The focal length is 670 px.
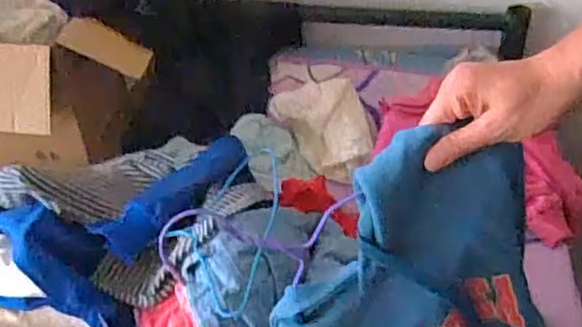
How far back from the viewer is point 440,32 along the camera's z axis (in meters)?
1.558

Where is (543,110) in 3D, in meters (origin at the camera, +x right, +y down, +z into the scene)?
(0.199, -0.042, 0.513)

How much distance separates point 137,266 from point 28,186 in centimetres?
18.4

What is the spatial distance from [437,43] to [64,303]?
1053 mm

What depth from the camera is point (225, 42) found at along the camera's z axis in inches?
61.38

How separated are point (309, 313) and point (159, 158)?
62.4cm

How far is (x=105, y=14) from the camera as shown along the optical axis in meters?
1.475

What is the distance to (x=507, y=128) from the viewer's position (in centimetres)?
52.2

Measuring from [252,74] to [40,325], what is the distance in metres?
0.856

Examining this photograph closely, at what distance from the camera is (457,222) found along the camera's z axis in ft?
1.827

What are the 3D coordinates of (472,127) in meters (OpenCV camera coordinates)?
(0.146, -0.029, 0.528)

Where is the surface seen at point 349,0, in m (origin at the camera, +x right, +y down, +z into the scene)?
(0.136, -0.374, 1.505)

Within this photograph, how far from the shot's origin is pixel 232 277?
33.22 inches

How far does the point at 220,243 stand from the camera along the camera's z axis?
88.0cm

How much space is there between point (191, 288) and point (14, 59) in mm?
520

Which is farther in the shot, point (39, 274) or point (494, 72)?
point (39, 274)

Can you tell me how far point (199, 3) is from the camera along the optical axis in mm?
1485

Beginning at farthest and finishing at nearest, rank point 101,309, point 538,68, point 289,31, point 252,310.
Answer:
point 289,31, point 101,309, point 252,310, point 538,68

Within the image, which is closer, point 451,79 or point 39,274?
point 451,79

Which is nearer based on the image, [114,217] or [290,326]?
[290,326]

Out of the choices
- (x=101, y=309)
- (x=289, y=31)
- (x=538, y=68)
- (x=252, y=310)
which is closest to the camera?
(x=538, y=68)

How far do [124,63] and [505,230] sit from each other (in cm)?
76.5

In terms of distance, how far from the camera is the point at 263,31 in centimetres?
155.9
